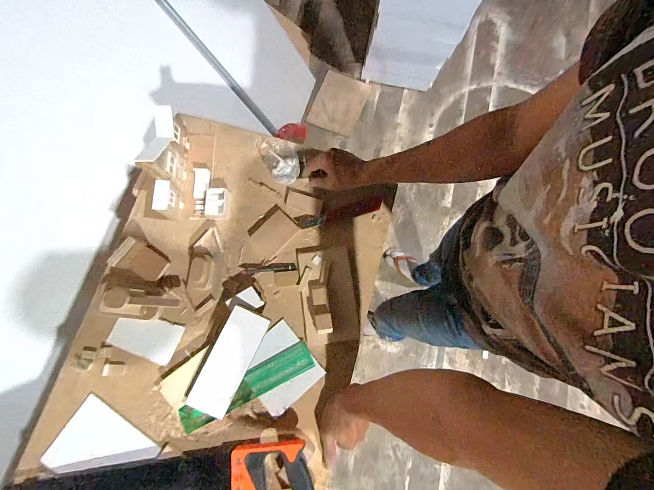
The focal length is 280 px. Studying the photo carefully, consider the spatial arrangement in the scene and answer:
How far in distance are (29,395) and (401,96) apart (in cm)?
183.4

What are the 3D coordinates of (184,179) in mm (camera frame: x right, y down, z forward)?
(-300, -138, 596)

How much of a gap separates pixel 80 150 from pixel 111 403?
2.270 feet

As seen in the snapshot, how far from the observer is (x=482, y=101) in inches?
59.29

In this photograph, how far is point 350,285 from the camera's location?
566 mm

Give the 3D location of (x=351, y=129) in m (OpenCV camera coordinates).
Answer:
(0.132, -0.629, 1.536)

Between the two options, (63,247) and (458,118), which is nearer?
(63,247)

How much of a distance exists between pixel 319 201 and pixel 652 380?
0.50 metres

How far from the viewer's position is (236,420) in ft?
1.64

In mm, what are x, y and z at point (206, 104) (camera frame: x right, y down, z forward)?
(-452, -526, 1061)

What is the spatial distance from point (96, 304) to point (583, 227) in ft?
2.37

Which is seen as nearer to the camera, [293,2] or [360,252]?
[360,252]

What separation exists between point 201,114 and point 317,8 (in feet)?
3.81

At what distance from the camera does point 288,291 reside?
1.827 feet

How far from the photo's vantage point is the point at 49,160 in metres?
0.77

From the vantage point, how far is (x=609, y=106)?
7.96 inches

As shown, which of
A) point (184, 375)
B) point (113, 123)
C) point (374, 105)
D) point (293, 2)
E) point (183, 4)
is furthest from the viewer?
point (293, 2)

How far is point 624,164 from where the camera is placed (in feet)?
0.62

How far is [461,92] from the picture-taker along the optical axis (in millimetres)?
1498

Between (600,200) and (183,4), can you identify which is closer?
(600,200)

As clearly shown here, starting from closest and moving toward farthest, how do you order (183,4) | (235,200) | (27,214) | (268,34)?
(235,200), (27,214), (183,4), (268,34)

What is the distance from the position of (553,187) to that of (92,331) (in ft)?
2.40

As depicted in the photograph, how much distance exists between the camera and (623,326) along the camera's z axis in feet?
0.61
